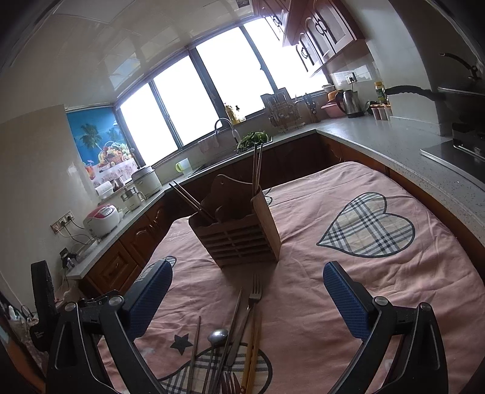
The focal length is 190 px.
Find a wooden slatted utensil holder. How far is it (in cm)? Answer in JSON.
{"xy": [245, 234], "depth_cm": 34.0}
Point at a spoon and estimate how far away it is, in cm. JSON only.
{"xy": [218, 337], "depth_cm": 23.8}
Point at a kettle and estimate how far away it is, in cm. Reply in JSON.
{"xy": [347, 97], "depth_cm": 108.4}
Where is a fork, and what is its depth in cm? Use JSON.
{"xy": [255, 296], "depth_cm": 29.7}
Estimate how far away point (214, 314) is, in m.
0.292
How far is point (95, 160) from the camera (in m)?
1.539
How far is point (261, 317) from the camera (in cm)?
25.2
